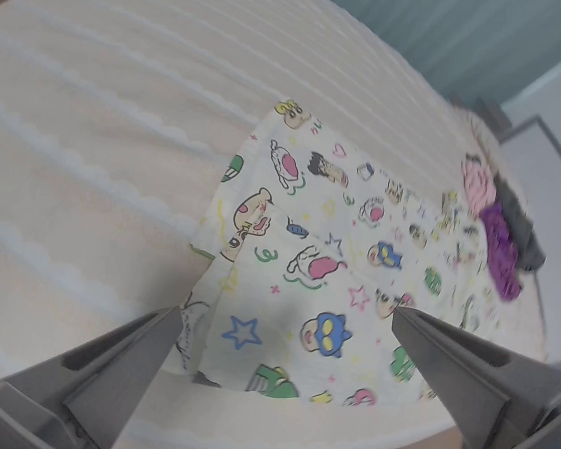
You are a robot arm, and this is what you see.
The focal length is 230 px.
Looking at this photo, what's the depth of pixel 284,253?
Answer:
about 20.2 cm
Say which is more distant from the camera: pixel 110,223 or pixel 395,43.
Answer:
pixel 395,43
Find the depth of pixel 241,324.
Answer:
about 15.5 cm
Seen from the camera, which is farther off, pixel 240,184 or pixel 181,382?
Answer:
pixel 240,184
What's the range from the camera to pixel 88,154?
Answer:
about 15.7 cm
Roughly how far is pixel 284,253 from pixel 241,324 in the actual scene?
Answer:
about 7.1 cm
